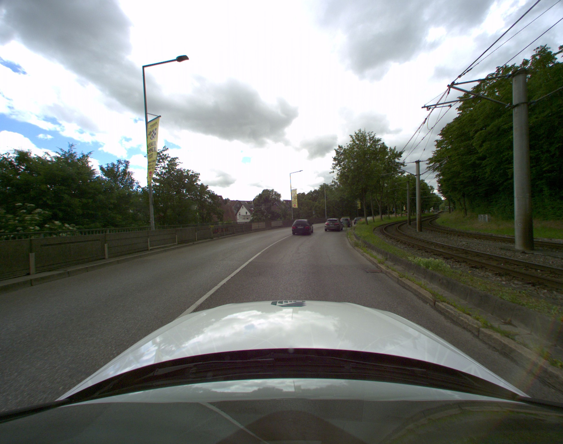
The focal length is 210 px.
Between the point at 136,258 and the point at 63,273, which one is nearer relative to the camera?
the point at 63,273

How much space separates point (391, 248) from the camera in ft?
27.7

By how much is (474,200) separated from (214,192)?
125 feet

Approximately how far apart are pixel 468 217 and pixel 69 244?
3965 centimetres

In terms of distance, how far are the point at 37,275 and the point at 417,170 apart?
24971 millimetres

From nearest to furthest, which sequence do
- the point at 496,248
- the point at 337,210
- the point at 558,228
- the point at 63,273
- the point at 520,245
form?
the point at 63,273 → the point at 520,245 → the point at 496,248 → the point at 558,228 → the point at 337,210

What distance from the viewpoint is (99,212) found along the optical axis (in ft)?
42.1

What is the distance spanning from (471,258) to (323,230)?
18271mm

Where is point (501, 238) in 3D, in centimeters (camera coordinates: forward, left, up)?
(1099, -1125, -93)

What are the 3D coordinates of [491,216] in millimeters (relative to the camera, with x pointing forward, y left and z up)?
(18349, -17956, 369)

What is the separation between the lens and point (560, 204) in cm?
1624

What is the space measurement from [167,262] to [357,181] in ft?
83.9

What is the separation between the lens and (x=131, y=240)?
870cm

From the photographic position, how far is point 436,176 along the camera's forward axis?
34444 millimetres

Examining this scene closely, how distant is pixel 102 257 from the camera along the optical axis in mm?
7353

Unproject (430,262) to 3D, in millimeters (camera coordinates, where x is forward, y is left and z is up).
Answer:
(5395, -3718, -1051)

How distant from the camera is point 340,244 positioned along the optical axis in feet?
42.8

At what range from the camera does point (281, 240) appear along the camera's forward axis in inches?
598

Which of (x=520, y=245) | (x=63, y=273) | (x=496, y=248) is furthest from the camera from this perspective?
(x=496, y=248)

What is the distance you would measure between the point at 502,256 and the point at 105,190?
66.9ft

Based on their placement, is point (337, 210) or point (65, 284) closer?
point (65, 284)

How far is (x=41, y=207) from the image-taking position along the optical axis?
1139 centimetres
